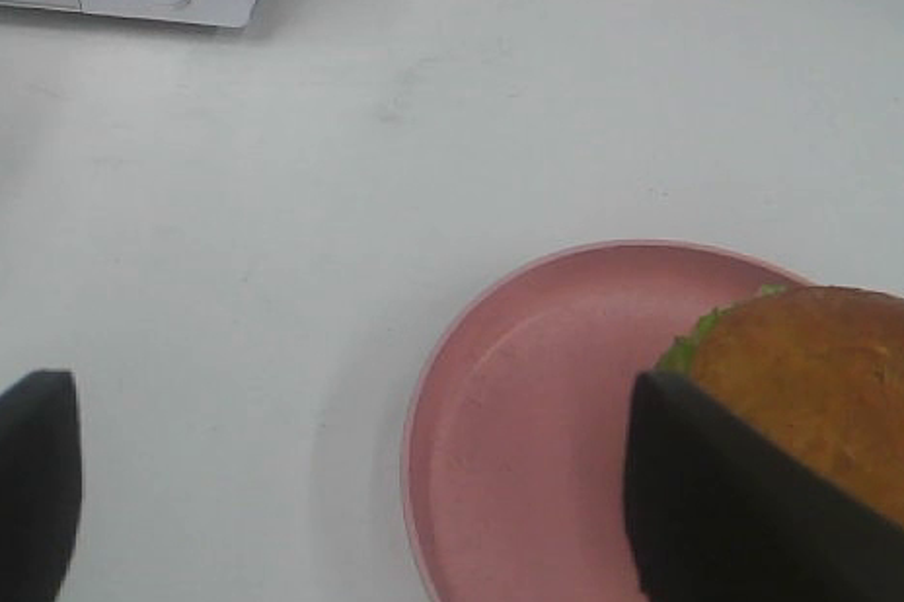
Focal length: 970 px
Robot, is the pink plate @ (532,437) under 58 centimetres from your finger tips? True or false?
true

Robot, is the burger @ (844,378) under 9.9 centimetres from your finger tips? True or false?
false

